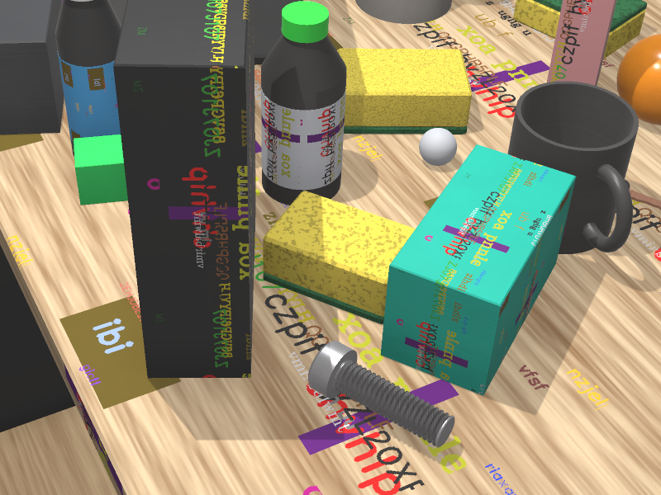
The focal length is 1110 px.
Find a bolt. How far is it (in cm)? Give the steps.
Location: (377, 393)
Edge pixels: (314, 358), (449, 435)
Size in the image = sqrt((449 - 314)^2 + (435 - 358)^2) = 155 px
True size: about 8.6 cm
Distance from the camera = focal length * true size / size in the image = 1110 * 8.6 / 155 = 61.6 cm
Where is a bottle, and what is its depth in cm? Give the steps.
Location: (302, 107)
Edge pixels: (261, 103), (344, 103)
Size in the image = 344 - 261 = 83 px
True size: about 5.5 cm
Distance from the camera = focal length * true size / size in the image = 1110 * 5.5 / 83 = 73.6 cm
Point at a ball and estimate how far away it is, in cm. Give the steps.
Location: (438, 146)
Edge pixels: (419, 146), (456, 146)
Size in the image = 456 - 419 = 37 px
True size: about 2.7 cm
Distance from the camera = focal length * true size / size in the image = 1110 * 2.7 / 37 = 81.0 cm
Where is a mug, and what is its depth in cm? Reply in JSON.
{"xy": [592, 168], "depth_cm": 69.5}
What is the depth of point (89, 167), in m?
0.74
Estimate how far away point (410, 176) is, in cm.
80.0
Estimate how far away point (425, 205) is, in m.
0.78
